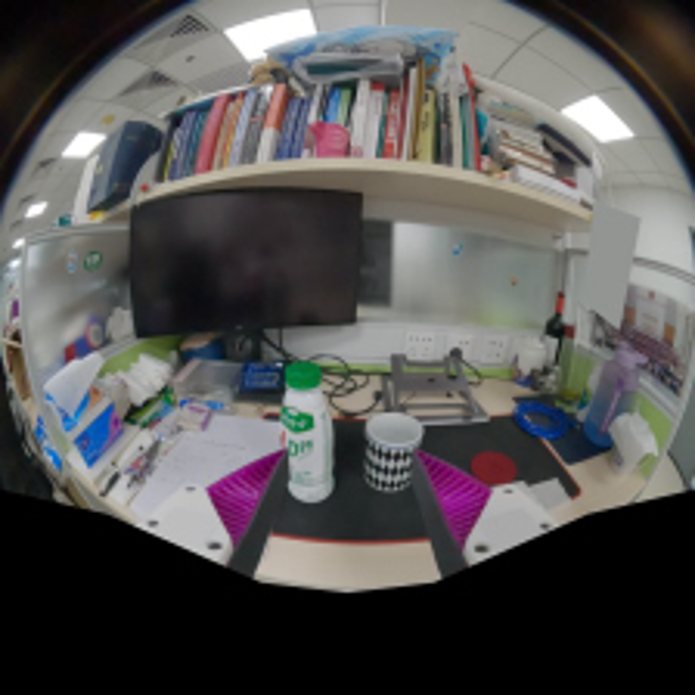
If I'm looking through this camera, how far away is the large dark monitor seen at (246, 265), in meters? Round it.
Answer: 0.55 meters
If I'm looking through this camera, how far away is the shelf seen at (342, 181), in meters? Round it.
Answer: 0.48 meters
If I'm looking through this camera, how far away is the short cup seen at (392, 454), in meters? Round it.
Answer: 0.33 meters
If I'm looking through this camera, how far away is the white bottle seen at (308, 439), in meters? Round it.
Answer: 0.29 meters
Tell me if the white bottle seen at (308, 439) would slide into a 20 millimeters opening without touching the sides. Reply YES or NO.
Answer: NO
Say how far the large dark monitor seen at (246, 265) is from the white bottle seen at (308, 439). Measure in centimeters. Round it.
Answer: 42 centimeters
